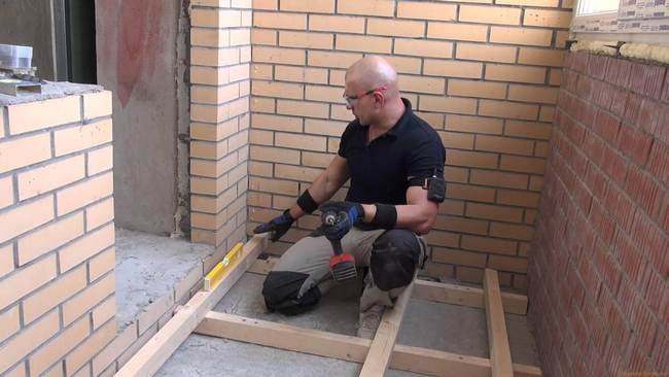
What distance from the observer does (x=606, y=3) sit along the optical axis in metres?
2.38

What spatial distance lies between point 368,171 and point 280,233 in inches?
25.9

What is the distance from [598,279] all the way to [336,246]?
104 centimetres

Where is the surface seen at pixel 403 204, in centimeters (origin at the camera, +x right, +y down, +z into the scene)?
(33, 8, 278)

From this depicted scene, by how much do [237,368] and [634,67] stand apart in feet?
6.07

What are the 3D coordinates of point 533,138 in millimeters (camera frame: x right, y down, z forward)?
(1037, -260, 3020)

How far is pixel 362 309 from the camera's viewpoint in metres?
2.68

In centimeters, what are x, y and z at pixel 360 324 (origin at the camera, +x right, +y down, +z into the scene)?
(12, 63, 266)

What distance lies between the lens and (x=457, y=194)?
3.14m

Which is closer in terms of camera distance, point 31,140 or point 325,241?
point 31,140

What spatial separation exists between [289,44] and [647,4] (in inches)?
71.0

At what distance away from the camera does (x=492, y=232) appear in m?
3.17

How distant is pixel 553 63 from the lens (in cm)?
290

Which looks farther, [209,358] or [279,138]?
[279,138]

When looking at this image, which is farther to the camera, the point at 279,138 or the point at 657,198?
the point at 279,138

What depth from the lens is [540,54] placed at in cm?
290

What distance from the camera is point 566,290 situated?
2.29 metres

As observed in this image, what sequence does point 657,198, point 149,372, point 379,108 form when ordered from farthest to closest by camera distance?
1. point 379,108
2. point 149,372
3. point 657,198

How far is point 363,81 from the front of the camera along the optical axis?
2623 mm

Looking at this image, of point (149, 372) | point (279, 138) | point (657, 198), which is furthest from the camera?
point (279, 138)

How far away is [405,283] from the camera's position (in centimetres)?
258

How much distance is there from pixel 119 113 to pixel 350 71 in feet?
3.96

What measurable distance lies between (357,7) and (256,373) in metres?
1.85
